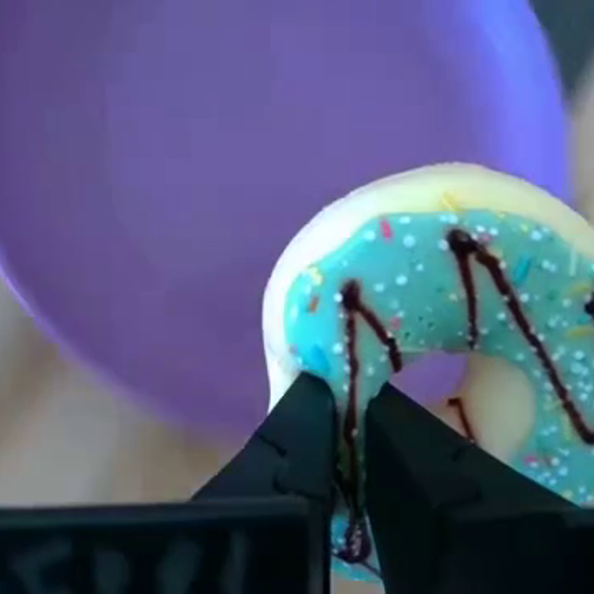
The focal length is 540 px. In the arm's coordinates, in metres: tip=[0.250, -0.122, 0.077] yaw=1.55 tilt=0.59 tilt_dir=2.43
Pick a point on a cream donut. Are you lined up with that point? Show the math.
Cream donut: at (449, 263)
Spot straight below the gripper: (257, 381)
Offset right in the picture ≈ 0.008 m
Offset up in the picture ≈ 0.024 m
Picture right, in the arm's axes = (cos(yaw), sin(yaw)) = (cos(1.55), sin(1.55)) = (0.021, 1.000)
Picture up, in the arm's axes = (-sin(yaw), cos(yaw)) = (-1.000, 0.021)
Move = offset right · picture right + offset up · picture up = 0.008 · (0.021, 1.000) + 0.024 · (-1.000, 0.021) = (-0.024, 0.009) m
Goal = tip + move = (0.250, -0.122) + (-0.024, 0.009) = (0.226, -0.113) m
Distance to move = √((-0.024)² + 0.009²) = 0.026 m
Lined up (within 0.02 m)? 0.026 ≥ 0.02, so no
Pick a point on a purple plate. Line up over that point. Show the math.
Purple plate: at (170, 122)
Spot straight below the gripper: (257, 381)
Offset right in the picture ≈ -0.027 m
Offset up in the picture ≈ 0.085 m
Picture right, in the arm's axes = (cos(yaw), sin(yaw)) = (cos(1.55), sin(1.55)) = (0.021, 1.000)
Picture up, in the arm's axes = (-sin(yaw), cos(yaw)) = (-1.000, 0.021)
Move = offset right · picture right + offset up · picture up = -0.027 · (0.021, 1.000) + 0.085 · (-1.000, 0.021) = (-0.086, -0.025) m
Goal = tip + move = (0.250, -0.122) + (-0.086, -0.025) = (0.164, -0.147) m
Distance to move = √((-0.086)² + (-0.025)²) = 0.090 m
Lined up already (within 0.02 m)? 0.090 ≥ 0.02, so no
